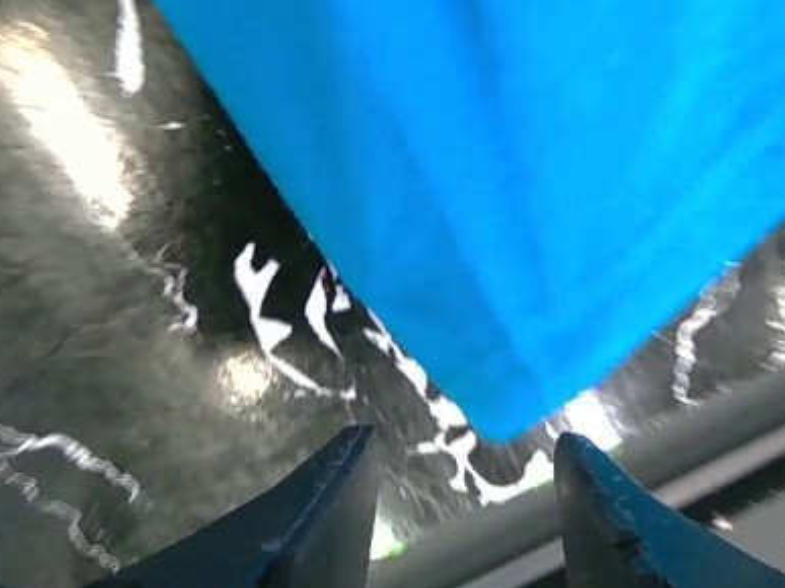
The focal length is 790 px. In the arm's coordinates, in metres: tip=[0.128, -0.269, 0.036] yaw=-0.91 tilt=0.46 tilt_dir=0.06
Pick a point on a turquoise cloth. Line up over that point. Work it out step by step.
Turquoise cloth: at (534, 86)
Spot straight below the gripper: (445, 405)
Offset right in the image: about 0.015 m
Offset up in the image: about 0.063 m
Image right, in the arm's axes = (cos(yaw), sin(yaw)) = (cos(-0.91), sin(-0.91)) = (0.614, -0.790)
Image up, in the arm's axes = (-sin(yaw), cos(yaw)) = (0.790, 0.614)
Move = offset right * image right + offset up * image up = 0.015 * (0.614, -0.790) + 0.063 * (0.790, 0.614) = (0.059, 0.027) m
New position = tip + move = (0.128, -0.269) + (0.059, 0.027) = (0.187, -0.242) m
Distance to move = sqrt(0.059^2 + 0.027^2) = 0.065 m
Already lined up (within 0.02 m)? 0.065 >= 0.02, so no
